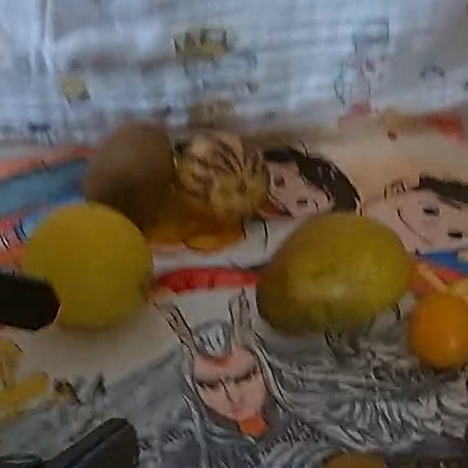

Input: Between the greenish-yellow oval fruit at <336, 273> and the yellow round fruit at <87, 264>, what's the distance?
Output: 10.5 cm
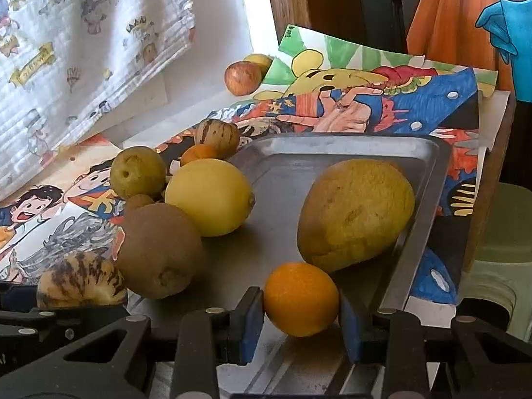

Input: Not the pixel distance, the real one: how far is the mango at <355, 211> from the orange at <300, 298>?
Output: 5.8 cm
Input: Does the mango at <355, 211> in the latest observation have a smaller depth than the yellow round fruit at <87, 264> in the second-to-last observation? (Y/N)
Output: Y
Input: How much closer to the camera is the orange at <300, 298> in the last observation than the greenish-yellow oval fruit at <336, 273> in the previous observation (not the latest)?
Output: 12.9 cm
